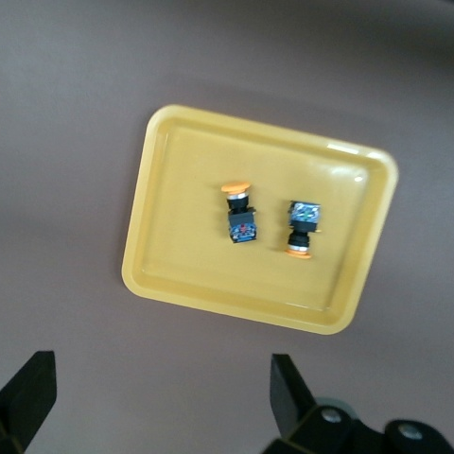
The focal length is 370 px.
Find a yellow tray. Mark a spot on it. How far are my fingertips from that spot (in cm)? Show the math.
Where the fingertips would meet: at (166, 361), depth ≈ 16.4 cm
Yellow tray: at (183, 260), depth ≈ 53.3 cm
Ahead = object depth - fingertip depth = 53.3 - 16.4 = 36.9 cm
Right of the fingertips ≈ 0.0 cm
Down from the fingertips ≈ -1.3 cm
Straight-line distance = √(ahead² + right² + down²) = √(36.9² + 0.0² + (-1.3)²) = 36.9 cm
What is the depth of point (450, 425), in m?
0.571
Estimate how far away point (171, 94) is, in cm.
48.9
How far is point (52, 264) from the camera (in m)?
0.540
